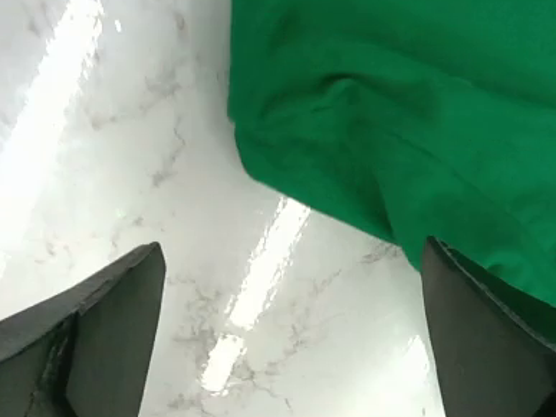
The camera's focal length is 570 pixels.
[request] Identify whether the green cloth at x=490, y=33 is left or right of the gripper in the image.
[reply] right
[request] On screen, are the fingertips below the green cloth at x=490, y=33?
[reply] yes
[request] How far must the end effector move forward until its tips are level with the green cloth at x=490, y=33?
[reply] 115 millimetres
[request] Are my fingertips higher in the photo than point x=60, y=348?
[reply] yes
